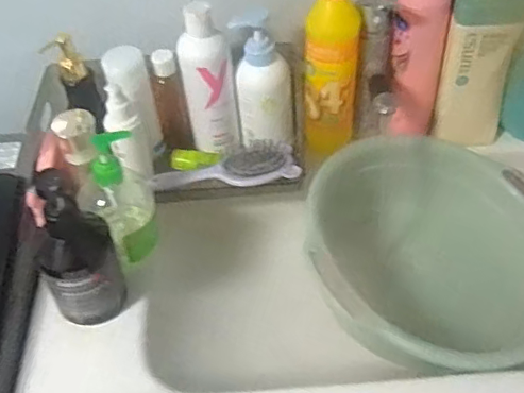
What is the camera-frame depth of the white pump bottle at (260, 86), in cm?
71.2
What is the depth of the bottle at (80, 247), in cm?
59.1
